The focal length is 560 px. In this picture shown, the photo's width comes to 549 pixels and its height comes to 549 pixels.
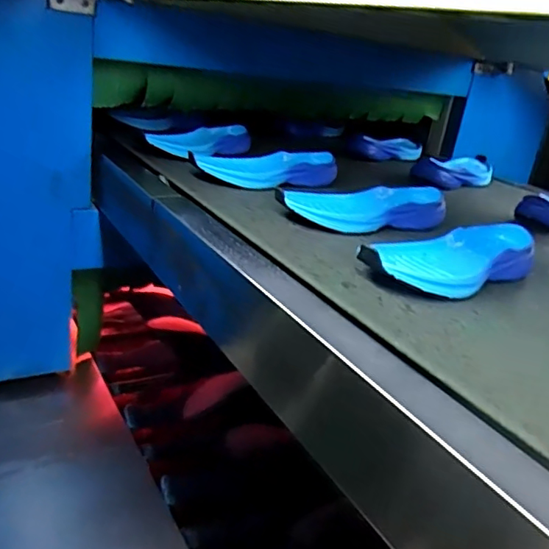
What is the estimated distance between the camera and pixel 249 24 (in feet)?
3.23

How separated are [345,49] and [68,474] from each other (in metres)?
0.89

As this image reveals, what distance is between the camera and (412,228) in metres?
0.71

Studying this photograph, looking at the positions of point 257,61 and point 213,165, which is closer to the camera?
point 213,165

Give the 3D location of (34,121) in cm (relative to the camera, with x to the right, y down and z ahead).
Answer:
(-49.4, -31.5, 115.7)

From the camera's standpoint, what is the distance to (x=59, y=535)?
2.244 feet

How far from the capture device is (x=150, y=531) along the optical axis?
0.71 metres

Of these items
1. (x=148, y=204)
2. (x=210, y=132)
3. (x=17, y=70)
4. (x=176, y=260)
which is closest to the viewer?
(x=176, y=260)

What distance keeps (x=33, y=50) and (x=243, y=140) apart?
0.49m

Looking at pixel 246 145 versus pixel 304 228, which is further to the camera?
pixel 246 145

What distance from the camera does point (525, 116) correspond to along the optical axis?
49.01 inches

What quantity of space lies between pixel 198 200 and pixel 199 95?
1.178ft

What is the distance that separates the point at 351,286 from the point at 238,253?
0.378 feet

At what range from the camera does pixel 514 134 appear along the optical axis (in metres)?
1.26

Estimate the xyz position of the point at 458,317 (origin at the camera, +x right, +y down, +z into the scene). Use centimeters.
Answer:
(16.1, 3.8, 49.1)

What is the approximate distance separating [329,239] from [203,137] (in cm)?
40.6

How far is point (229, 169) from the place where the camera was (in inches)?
31.15

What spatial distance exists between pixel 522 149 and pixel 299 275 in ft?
3.31

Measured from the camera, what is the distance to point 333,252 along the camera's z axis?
1.992 ft

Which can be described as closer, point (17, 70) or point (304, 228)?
point (304, 228)

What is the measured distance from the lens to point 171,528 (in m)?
0.72

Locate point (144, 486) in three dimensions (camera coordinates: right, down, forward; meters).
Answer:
(-0.180, 0.295, 0.779)

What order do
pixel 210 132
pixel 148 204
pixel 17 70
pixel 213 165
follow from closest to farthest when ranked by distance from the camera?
pixel 148 204 < pixel 213 165 < pixel 210 132 < pixel 17 70
